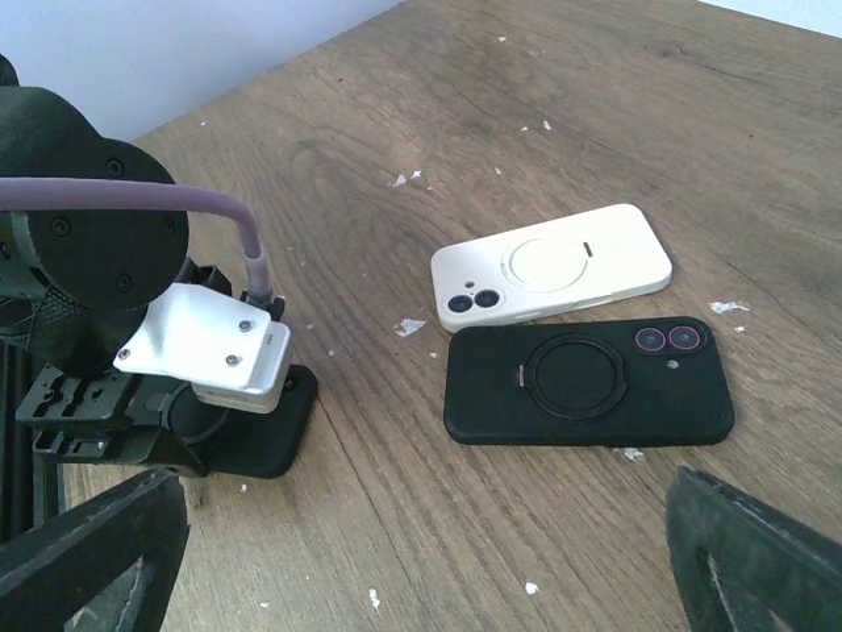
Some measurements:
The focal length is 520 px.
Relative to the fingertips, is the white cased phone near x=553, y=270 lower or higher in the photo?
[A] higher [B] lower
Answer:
A
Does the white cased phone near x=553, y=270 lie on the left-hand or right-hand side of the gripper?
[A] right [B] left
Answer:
A
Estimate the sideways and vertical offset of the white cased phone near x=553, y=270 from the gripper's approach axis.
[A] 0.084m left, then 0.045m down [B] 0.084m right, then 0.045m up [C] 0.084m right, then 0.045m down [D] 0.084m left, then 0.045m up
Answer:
C
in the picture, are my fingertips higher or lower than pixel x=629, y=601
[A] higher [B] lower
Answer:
A
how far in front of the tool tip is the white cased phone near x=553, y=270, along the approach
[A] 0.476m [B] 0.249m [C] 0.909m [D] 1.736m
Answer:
B
